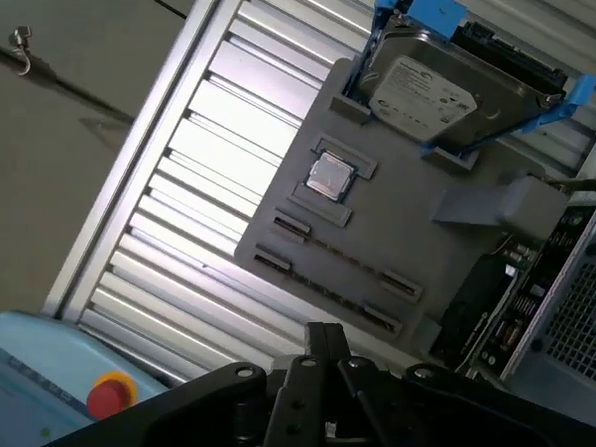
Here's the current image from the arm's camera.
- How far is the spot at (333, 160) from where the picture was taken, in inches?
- 13.3 in from the camera.
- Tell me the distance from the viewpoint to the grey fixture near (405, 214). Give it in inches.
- Maybe 13.9 in.
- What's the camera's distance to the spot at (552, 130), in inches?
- I'd say 14.1 in.
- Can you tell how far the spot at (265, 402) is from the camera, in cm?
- About 10.6 cm.
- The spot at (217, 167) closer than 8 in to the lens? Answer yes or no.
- no
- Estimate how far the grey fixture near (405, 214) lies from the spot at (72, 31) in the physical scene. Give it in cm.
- Somewhere around 120.0 cm.
